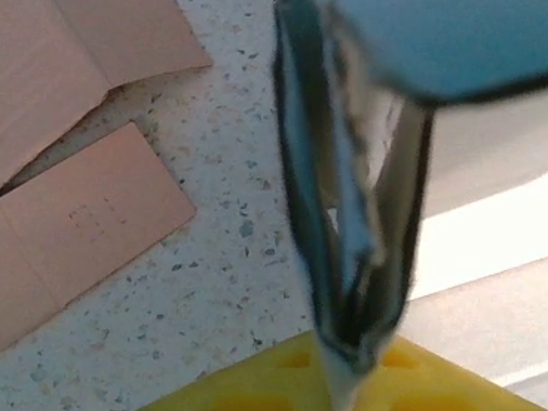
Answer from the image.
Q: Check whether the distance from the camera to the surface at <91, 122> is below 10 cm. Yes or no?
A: No.
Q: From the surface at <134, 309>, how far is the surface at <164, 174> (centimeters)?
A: Approx. 3.9 cm.
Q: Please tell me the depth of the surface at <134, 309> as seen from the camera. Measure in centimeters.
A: Approx. 16.9 cm.
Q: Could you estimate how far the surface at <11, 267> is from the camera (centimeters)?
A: Approx. 17.0 cm.
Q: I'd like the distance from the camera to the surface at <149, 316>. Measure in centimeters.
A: Approx. 16.8 cm.
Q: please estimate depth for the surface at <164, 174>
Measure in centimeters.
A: Approx. 17.6 cm.
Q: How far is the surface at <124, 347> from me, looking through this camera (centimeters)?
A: Approx. 16.6 cm.
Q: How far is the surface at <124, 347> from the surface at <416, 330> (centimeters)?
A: Approx. 8.0 cm.
